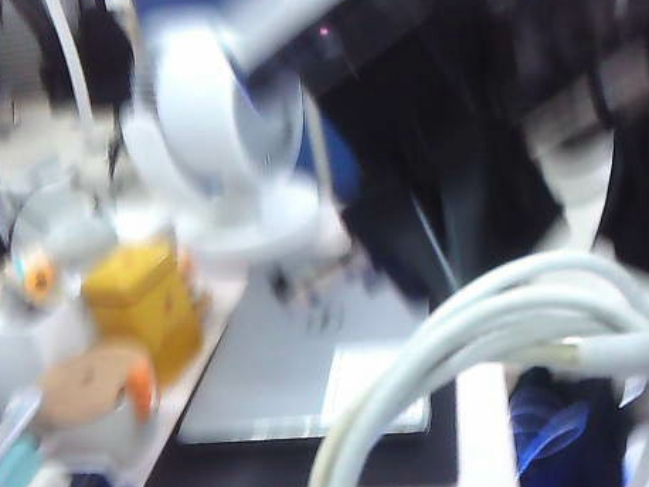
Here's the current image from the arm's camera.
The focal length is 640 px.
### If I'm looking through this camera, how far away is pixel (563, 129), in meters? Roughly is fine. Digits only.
0.23

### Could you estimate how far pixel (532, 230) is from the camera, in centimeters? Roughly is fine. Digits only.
21

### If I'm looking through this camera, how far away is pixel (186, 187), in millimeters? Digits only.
848

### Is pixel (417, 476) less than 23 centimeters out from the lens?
no

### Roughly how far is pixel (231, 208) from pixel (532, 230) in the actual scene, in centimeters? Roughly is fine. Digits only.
72

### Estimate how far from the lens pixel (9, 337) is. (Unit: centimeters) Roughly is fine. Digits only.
62

